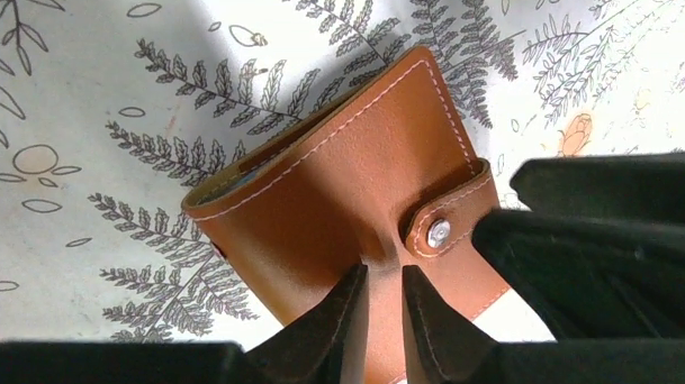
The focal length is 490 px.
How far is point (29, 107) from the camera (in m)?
0.101
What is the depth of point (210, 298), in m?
0.143
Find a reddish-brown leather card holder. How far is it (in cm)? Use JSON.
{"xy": [364, 189], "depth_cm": 13.5}
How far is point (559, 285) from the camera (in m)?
0.123
